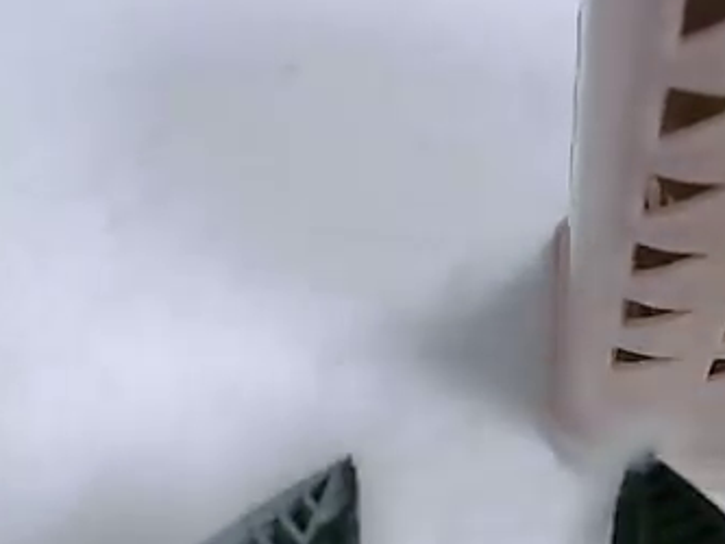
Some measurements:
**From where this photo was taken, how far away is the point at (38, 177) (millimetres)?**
265

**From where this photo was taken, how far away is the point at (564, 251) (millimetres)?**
224

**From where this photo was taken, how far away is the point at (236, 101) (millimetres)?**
271

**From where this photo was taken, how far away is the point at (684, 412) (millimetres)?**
171

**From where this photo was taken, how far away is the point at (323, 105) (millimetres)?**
266

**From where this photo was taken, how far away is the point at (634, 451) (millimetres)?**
192

